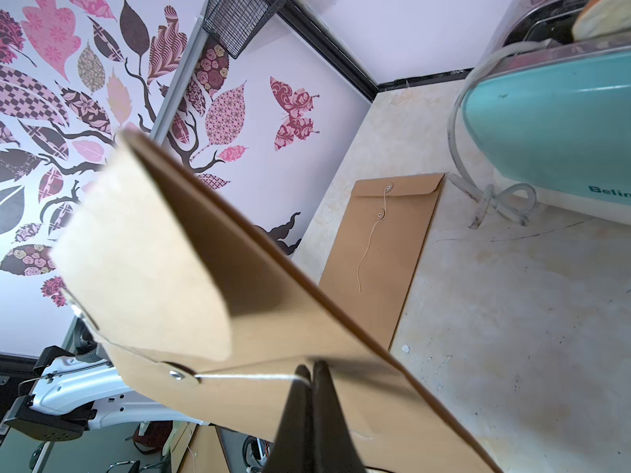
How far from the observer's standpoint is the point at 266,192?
0.781m

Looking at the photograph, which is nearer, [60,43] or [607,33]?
[607,33]

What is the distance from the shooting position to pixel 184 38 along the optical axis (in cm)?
58.8

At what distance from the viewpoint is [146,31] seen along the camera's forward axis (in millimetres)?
556

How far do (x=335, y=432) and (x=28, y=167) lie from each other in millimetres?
810

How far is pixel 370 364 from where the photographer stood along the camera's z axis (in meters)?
0.086

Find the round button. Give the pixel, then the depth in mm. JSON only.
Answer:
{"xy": [180, 375], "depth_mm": 135}

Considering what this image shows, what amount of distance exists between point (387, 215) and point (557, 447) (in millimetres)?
373

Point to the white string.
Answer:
[243,376]

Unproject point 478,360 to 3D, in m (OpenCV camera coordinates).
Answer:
(0.201, 0.142, 0.337)

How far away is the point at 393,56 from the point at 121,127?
657mm

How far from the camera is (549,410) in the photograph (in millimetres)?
276

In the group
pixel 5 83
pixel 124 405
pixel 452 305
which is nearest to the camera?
pixel 452 305

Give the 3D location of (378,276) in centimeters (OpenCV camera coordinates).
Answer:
(11.7, 7.0, 50.9)

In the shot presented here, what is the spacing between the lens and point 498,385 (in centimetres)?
31.4

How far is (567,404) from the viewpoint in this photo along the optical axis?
26.8 centimetres

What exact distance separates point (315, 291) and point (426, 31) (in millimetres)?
620

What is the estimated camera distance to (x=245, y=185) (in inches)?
29.52

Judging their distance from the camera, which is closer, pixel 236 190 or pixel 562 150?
pixel 562 150
